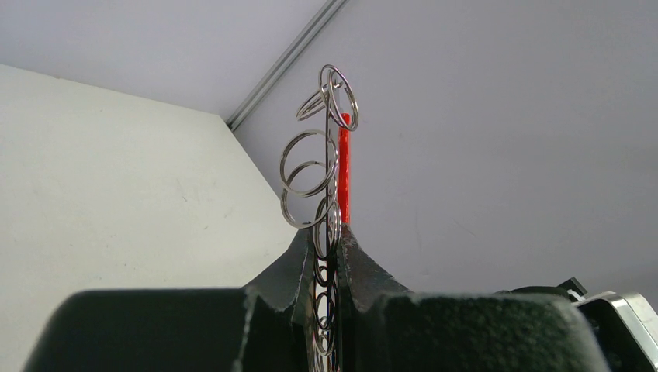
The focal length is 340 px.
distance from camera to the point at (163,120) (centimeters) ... 73.8
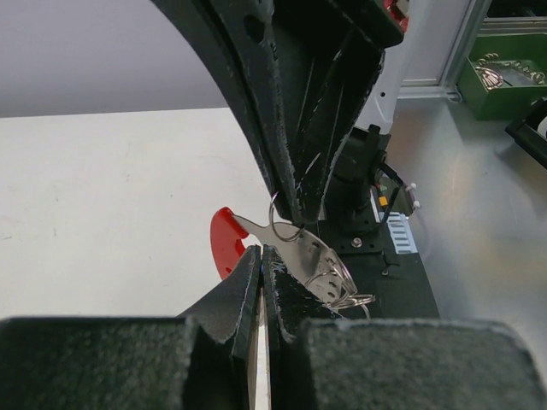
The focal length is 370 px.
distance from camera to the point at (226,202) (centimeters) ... 56.0
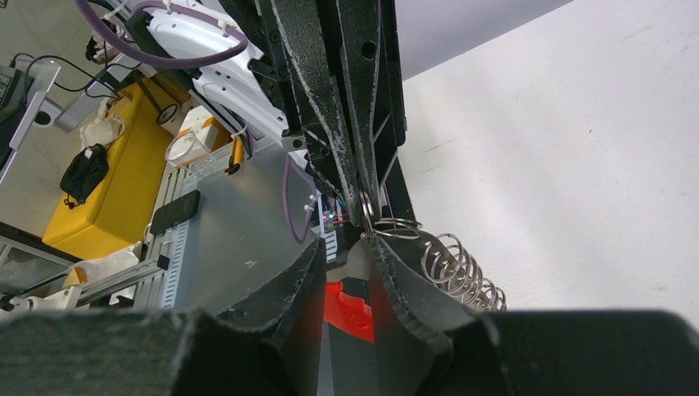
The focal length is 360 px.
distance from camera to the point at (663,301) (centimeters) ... 36.3
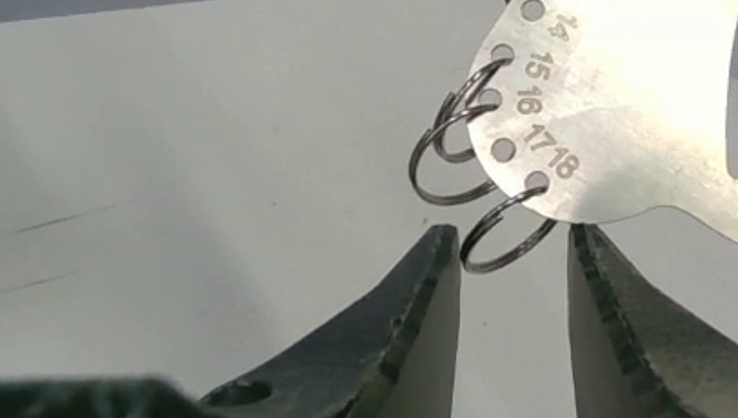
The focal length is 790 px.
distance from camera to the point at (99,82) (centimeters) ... 59.0
